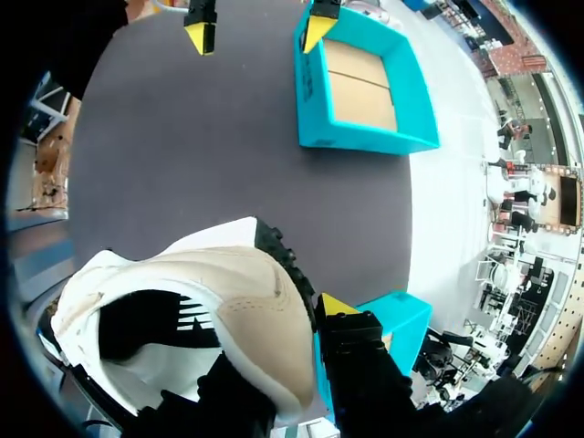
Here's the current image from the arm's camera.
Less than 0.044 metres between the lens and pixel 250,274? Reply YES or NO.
NO.
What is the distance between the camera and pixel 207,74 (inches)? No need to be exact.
11 inches.
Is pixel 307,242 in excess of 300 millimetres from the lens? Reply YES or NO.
YES.
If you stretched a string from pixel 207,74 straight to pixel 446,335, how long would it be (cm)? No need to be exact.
179 centimetres.
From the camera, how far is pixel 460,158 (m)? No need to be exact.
0.73 metres.
